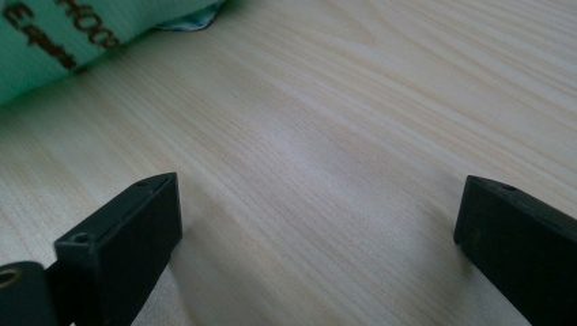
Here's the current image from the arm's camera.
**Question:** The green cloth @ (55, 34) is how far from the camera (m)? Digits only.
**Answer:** 0.112

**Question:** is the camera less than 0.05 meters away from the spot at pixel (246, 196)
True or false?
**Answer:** false

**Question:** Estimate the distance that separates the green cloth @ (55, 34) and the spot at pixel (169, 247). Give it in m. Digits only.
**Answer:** 0.098

